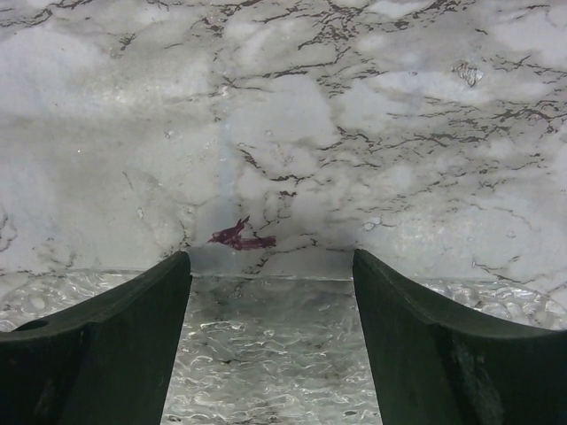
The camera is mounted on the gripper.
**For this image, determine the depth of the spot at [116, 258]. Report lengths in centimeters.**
15 cm from the camera.

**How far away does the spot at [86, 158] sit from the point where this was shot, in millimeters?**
The camera is 143 mm from the spot at [86, 158].

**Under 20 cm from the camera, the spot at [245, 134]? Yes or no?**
yes

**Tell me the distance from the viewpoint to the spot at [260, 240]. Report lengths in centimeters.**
Around 15 cm.

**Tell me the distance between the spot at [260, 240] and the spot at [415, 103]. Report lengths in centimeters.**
My estimate is 8 cm.

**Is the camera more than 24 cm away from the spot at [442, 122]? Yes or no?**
no

